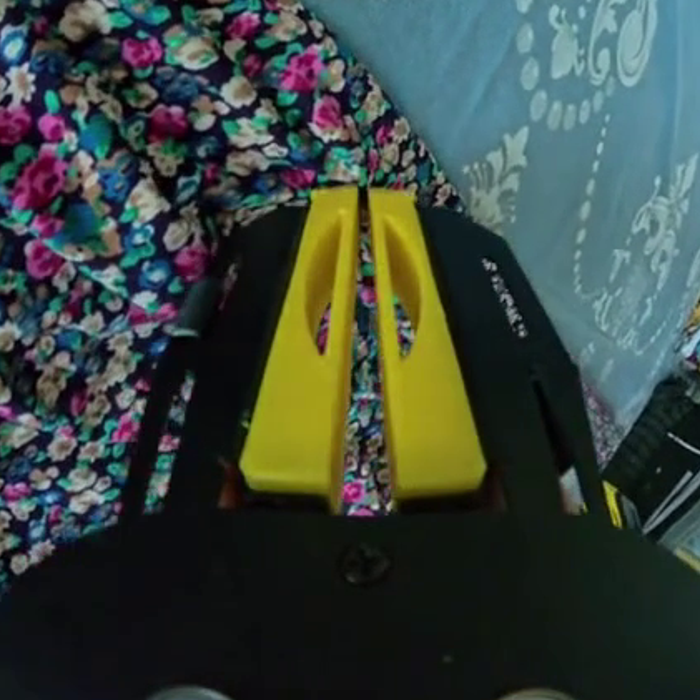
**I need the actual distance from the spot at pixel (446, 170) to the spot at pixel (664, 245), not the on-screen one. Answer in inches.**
Straight-line distance, the spot at pixel (446, 170) to the spot at pixel (664, 245): 26.2 in.

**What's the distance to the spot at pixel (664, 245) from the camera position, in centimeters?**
Along the camera's viewing axis, the spot at pixel (664, 245) is 74.5 cm out.

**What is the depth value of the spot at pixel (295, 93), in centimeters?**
From where the picture was taken, the spot at pixel (295, 93) is about 21.1 cm away.

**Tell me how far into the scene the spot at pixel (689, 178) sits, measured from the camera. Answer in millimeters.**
Along the camera's viewing axis, the spot at pixel (689, 178) is 677 mm out.

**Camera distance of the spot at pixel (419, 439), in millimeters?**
Measured from the camera, the spot at pixel (419, 439) is 75 mm away.

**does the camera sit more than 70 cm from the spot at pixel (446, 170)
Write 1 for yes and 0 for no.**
0

